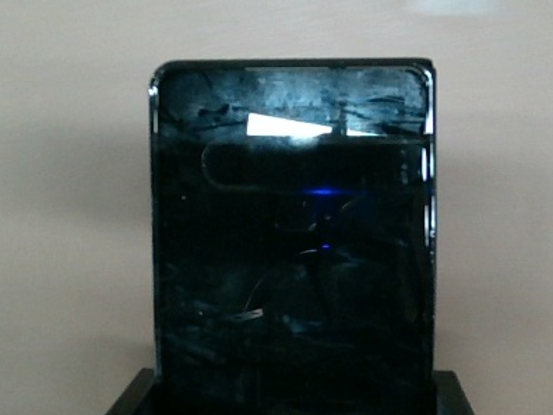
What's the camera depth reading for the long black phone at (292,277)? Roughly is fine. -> The long black phone at (292,277) has a depth from the camera of 0.13 meters.
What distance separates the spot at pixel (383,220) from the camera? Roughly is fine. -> Judging by eye, the spot at pixel (383,220) is 0.13 meters from the camera.
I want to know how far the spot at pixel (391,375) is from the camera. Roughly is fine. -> The range from the camera to the spot at pixel (391,375) is 0.13 meters.
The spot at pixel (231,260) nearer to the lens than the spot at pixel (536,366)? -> yep
